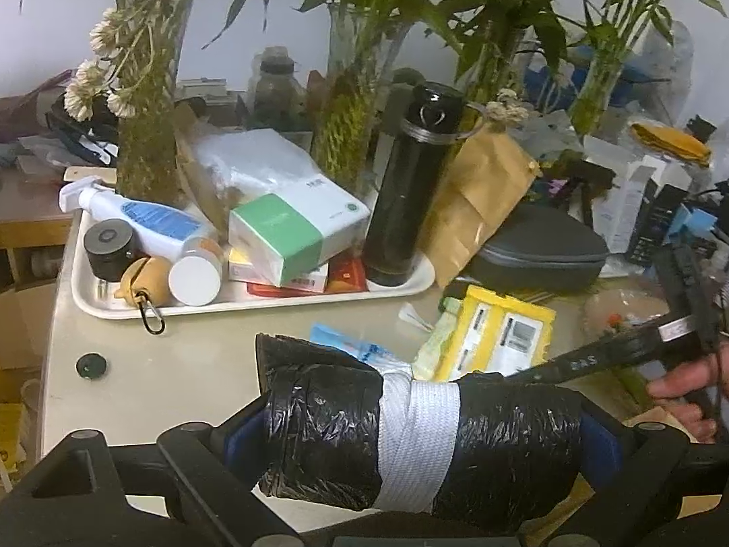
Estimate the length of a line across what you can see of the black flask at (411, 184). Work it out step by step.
Actual size ≈ 5.8 cm
Opposite edges: (384, 175), (434, 192)
Apparent size = √((434 - 384)² + (192 - 175)²) = 53 px
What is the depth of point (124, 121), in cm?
48.8
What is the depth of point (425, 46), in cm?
109.4
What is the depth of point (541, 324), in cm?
44.5
